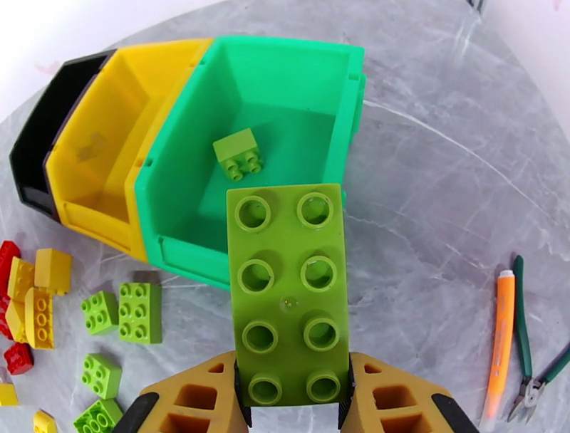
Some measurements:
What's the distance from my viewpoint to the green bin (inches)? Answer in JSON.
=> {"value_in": 7.6}
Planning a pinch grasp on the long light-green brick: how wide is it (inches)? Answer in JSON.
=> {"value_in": 1.2}
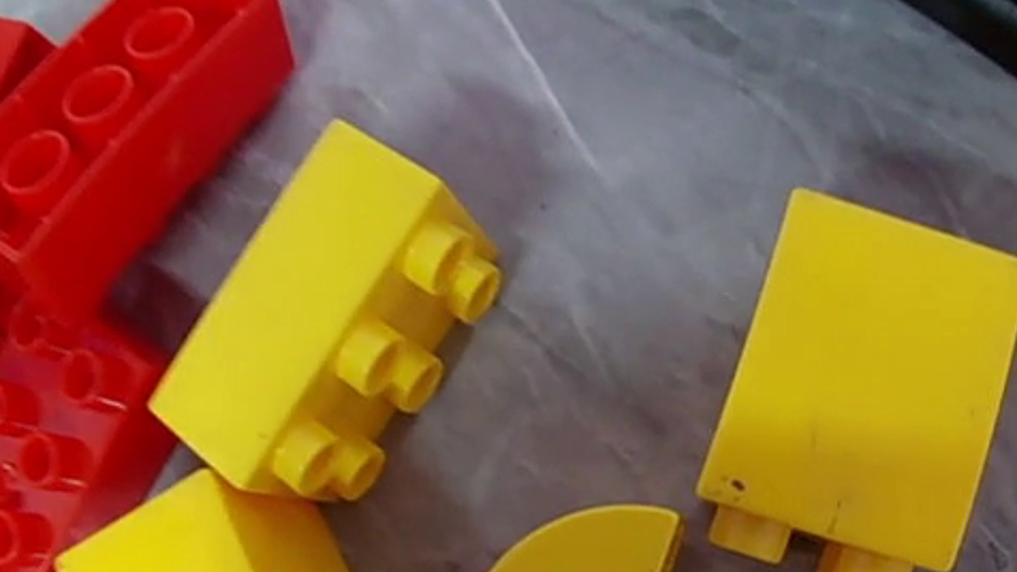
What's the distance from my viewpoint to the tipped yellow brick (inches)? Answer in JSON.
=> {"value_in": 4.4}
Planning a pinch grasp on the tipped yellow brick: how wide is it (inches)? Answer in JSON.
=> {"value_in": 1.9}
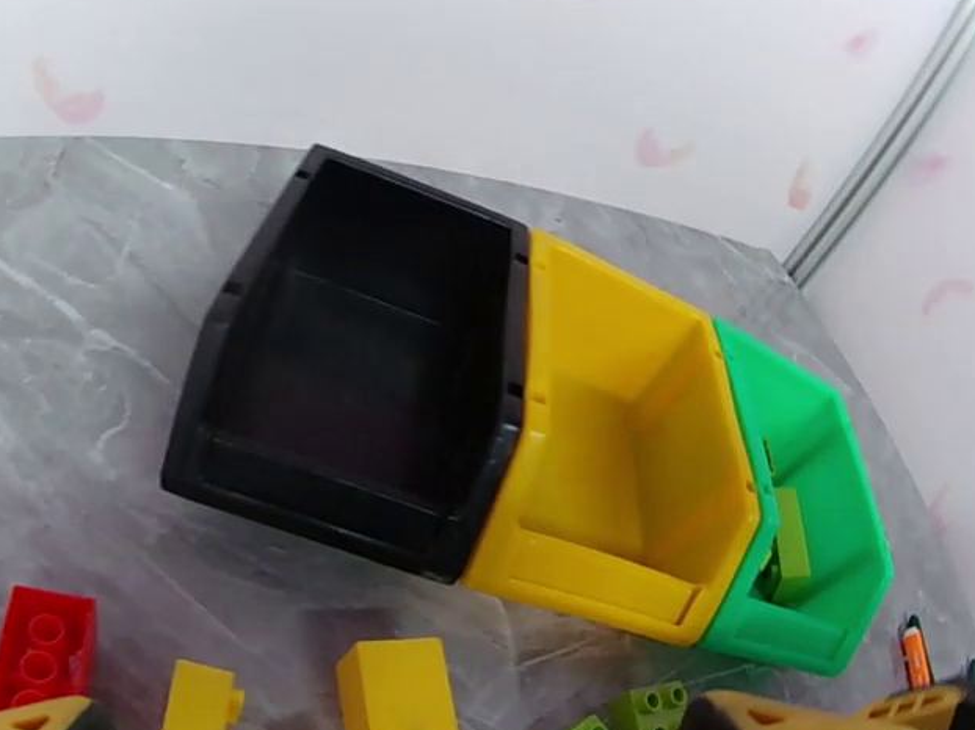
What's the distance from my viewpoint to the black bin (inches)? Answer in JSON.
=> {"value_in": 9.5}
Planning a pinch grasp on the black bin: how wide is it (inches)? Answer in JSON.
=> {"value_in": 4.7}
